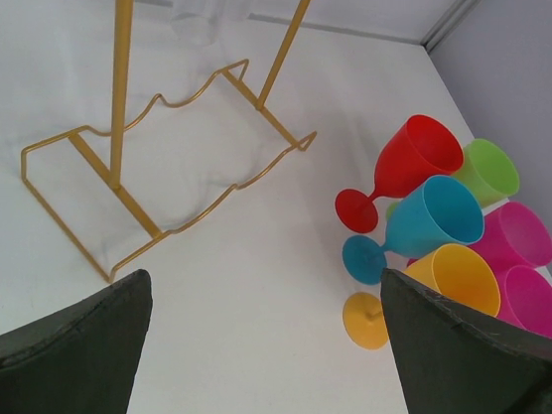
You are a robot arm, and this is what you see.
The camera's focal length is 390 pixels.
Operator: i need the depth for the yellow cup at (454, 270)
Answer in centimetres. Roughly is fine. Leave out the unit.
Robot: 41
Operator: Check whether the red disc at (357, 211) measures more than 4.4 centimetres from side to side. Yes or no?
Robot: Yes.
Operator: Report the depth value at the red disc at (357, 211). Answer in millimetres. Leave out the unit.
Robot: 579
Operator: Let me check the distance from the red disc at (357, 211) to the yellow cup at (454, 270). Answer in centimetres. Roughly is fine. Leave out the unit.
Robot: 19
